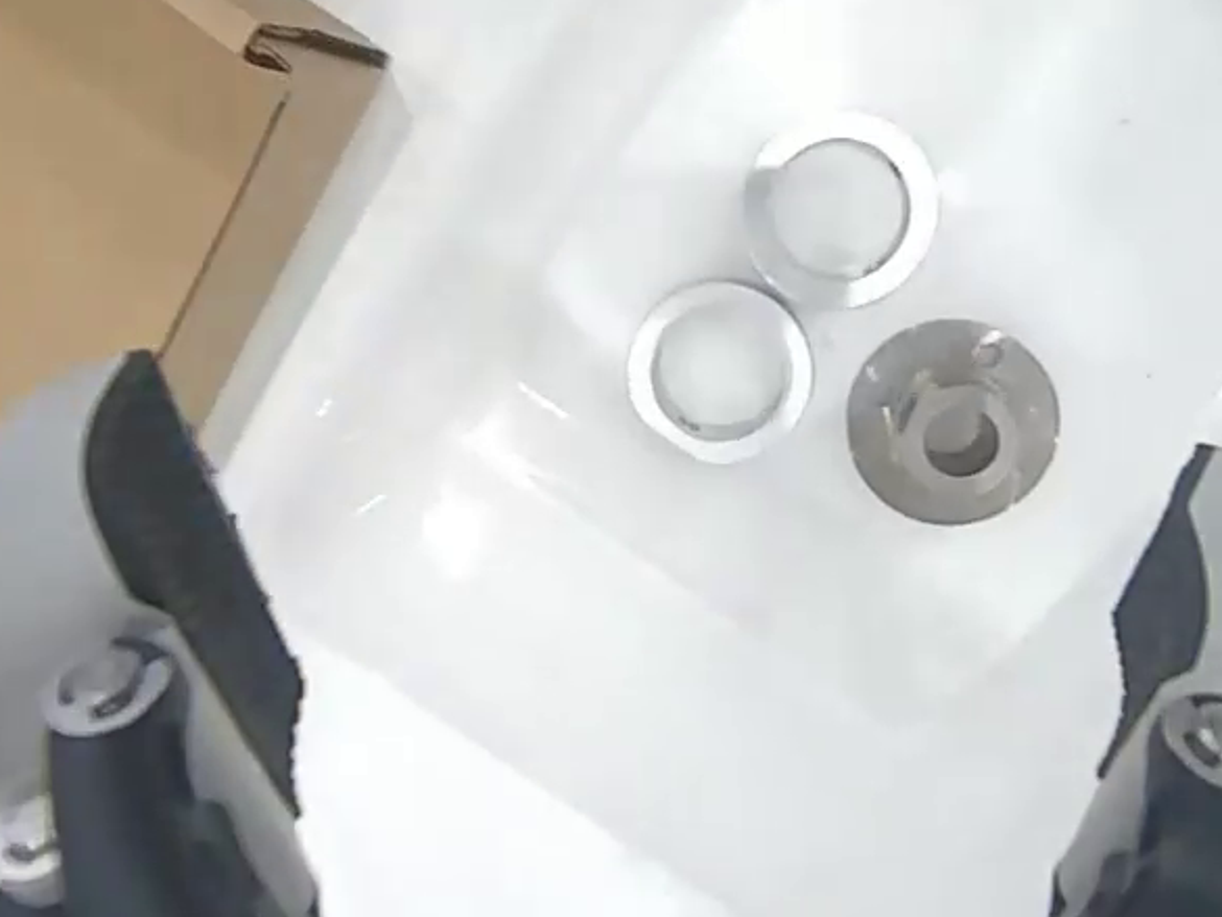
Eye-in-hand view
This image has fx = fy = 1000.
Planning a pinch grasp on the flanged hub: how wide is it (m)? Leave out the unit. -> 0.055
